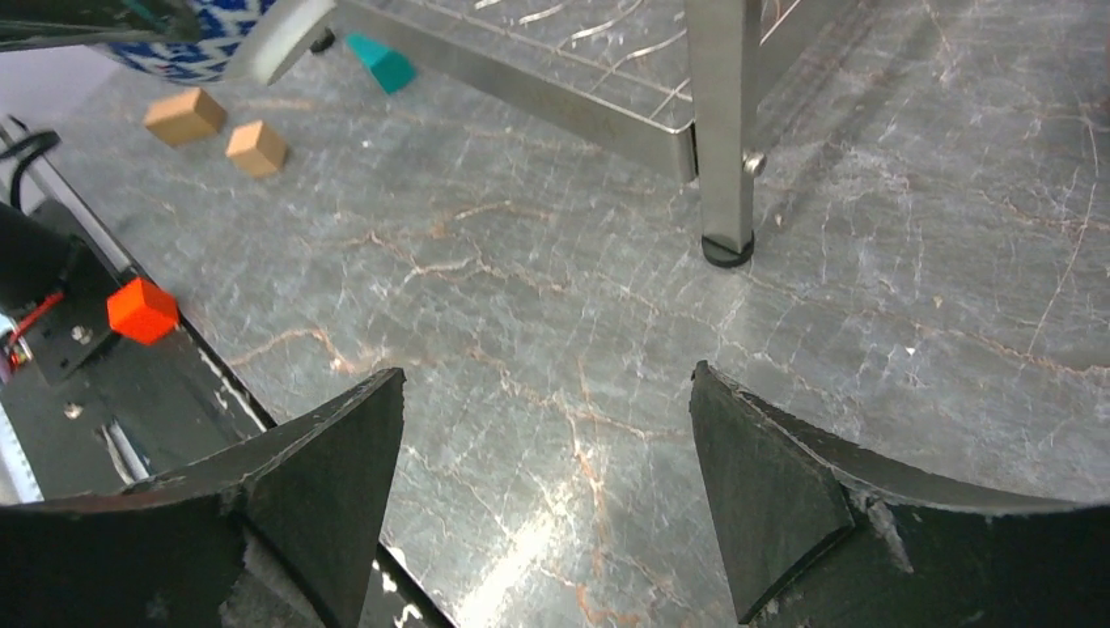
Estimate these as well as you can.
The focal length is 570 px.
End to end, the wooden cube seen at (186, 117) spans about 5.6 cm.
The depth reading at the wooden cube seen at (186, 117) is 43.0 cm.
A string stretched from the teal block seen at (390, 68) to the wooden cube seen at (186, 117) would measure 17.7 cm.
